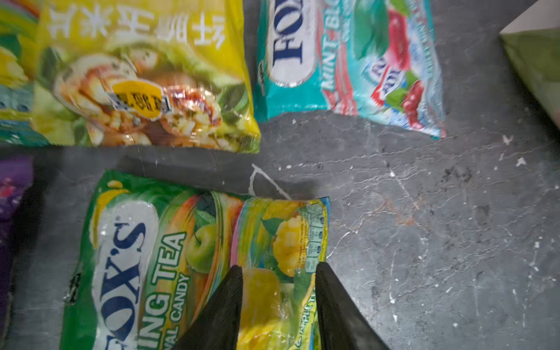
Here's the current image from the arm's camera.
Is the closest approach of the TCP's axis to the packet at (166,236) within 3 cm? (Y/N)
N
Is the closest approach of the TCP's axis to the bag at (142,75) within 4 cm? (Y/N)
N
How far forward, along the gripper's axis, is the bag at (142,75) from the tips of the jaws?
4.9 cm
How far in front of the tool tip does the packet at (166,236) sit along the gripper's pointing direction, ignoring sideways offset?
1.7 cm
